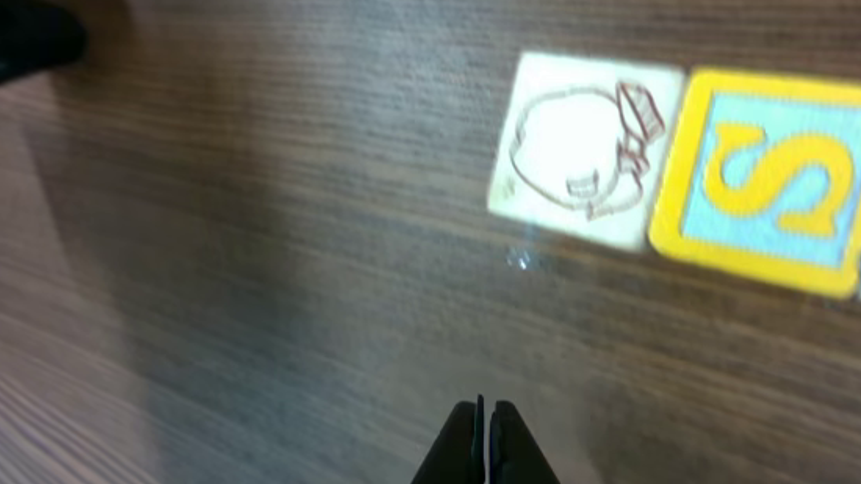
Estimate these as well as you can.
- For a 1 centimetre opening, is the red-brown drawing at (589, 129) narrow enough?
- No
